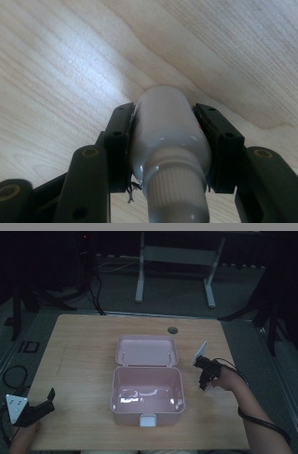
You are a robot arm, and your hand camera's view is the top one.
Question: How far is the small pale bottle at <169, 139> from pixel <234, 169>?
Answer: 2.8 cm

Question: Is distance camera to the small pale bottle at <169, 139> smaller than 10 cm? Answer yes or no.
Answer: yes

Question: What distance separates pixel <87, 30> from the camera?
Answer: 10.2 cm

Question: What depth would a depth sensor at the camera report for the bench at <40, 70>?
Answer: 11.1 cm

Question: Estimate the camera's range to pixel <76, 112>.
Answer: 12.2 cm

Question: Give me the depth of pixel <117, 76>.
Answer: 11.2 cm

